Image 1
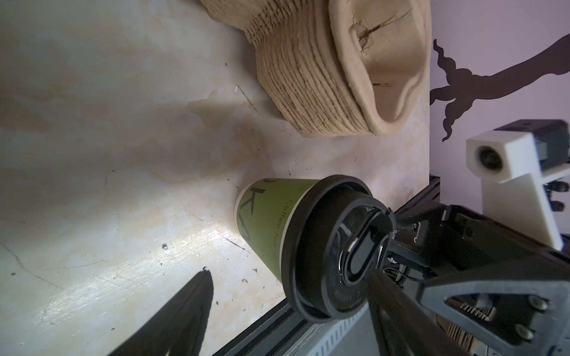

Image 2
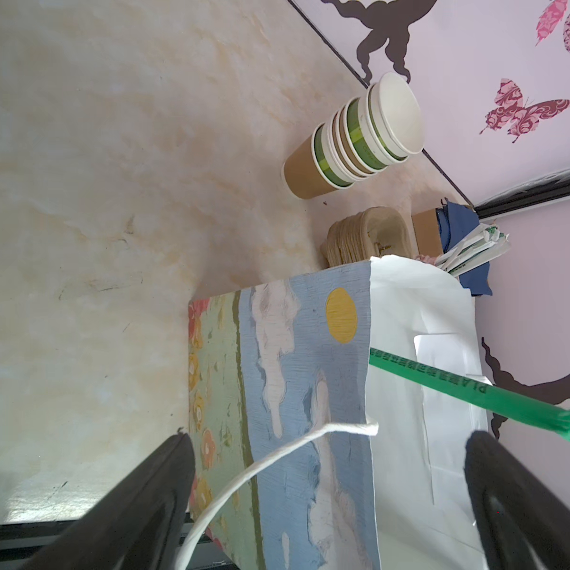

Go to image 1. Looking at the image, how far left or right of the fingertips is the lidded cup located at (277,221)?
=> 5 mm to the left.
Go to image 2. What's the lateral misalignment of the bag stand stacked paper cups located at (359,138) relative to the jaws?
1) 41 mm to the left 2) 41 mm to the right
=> 2) 41 mm to the right
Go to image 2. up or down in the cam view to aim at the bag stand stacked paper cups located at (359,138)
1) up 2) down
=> 1) up
